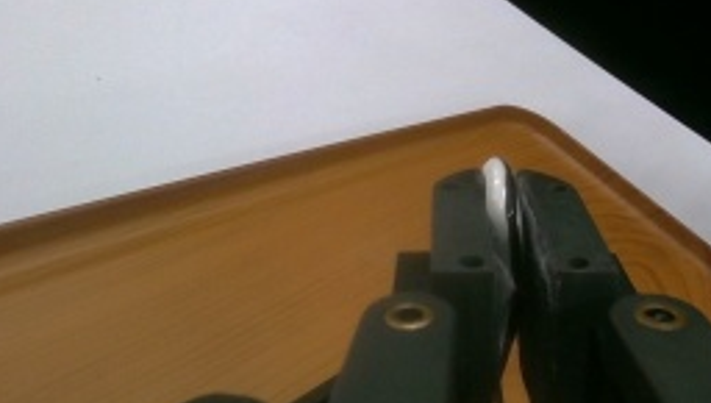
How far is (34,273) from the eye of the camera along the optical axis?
0.21 metres

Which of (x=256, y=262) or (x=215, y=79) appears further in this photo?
(x=215, y=79)

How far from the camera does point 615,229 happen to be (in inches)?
13.43

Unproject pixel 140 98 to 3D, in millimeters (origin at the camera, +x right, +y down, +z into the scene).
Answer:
(-100, -49, 300)

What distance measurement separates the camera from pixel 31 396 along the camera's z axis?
0.18 m

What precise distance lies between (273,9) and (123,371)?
289 mm

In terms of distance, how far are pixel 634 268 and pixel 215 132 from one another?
0.23m

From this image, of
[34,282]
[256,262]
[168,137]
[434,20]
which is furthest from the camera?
[434,20]

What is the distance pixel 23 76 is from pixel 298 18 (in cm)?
18.5

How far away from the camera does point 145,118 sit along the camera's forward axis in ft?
0.95

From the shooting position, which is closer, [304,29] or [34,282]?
[34,282]

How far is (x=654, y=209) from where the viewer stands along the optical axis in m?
0.36

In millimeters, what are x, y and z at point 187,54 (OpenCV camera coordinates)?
(-90, -81, 342)

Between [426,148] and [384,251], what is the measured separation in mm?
95

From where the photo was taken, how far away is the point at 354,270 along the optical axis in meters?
0.25

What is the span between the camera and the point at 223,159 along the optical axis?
0.937ft

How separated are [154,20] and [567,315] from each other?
1.121 feet

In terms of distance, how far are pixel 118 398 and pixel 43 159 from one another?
111 mm

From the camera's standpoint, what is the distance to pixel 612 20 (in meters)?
1.12

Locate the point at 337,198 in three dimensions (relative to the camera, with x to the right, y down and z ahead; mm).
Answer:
(-7, -1, 284)

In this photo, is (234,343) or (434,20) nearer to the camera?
(234,343)

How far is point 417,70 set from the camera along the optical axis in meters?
0.42

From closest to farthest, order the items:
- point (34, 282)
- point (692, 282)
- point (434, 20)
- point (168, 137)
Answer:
point (34, 282) < point (168, 137) < point (692, 282) < point (434, 20)
